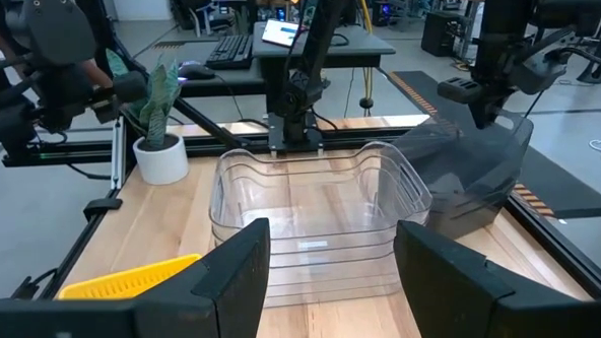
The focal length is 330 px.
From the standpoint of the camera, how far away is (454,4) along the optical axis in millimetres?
4785

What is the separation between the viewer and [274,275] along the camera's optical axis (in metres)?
0.418

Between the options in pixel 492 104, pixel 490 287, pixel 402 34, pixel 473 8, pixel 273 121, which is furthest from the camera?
pixel 402 34

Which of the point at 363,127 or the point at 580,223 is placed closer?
the point at 363,127

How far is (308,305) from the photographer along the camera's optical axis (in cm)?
42.7

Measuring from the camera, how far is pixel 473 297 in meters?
0.064

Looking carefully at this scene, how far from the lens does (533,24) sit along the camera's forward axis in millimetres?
428

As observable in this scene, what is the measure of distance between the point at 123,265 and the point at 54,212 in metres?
1.833

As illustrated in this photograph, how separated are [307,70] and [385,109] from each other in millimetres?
2597

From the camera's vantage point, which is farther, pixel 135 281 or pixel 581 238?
pixel 581 238

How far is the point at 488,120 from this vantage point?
0.515m

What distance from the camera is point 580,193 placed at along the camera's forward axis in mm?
2019

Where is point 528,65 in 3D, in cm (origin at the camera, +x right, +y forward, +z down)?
(30.4, 43.3, -13.8)

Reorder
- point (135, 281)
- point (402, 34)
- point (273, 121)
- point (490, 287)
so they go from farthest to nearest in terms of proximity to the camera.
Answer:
point (402, 34), point (273, 121), point (135, 281), point (490, 287)

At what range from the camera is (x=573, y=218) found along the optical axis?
5.974 feet

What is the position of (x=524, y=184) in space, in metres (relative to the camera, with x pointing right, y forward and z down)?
(1.463, 2.111, 0.100)

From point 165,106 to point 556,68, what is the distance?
24.09 inches

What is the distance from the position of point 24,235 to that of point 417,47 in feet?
17.191

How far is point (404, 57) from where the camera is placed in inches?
183.79

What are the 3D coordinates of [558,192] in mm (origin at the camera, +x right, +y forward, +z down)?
(1633, 2033, 148)

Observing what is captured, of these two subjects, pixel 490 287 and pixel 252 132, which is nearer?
pixel 490 287

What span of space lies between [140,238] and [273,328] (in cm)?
27.6

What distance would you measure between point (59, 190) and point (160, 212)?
1981 millimetres
